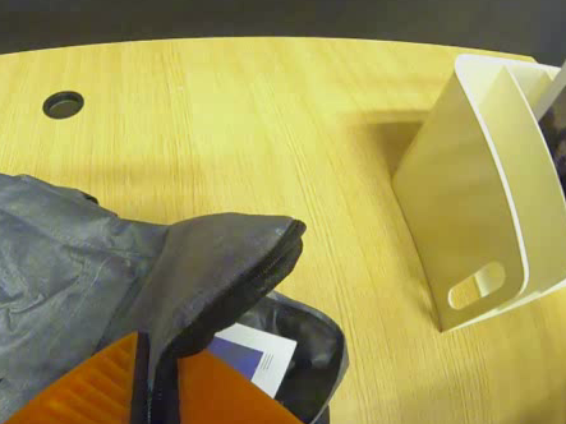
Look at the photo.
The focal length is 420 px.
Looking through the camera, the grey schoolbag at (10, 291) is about 28.7 centimetres away.
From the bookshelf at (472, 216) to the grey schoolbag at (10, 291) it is 42.2 centimetres.
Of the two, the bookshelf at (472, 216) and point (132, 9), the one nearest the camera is the bookshelf at (472, 216).
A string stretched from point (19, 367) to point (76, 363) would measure 4.7 centimetres.
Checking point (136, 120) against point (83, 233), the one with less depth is point (83, 233).
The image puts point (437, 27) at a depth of 67.5 centimetres.
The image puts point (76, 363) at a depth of 27.6 centimetres.
